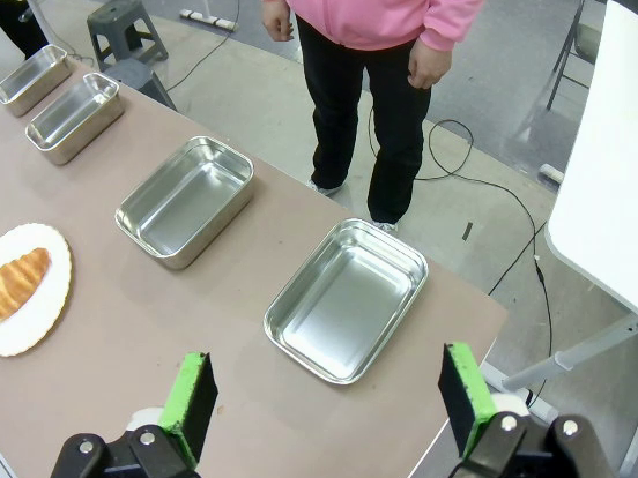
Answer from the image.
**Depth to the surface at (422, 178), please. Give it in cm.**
173

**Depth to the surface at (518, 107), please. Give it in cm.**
196

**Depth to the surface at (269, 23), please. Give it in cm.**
94

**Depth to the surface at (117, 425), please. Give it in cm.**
44

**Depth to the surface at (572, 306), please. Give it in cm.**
142

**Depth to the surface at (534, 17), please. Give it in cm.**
247

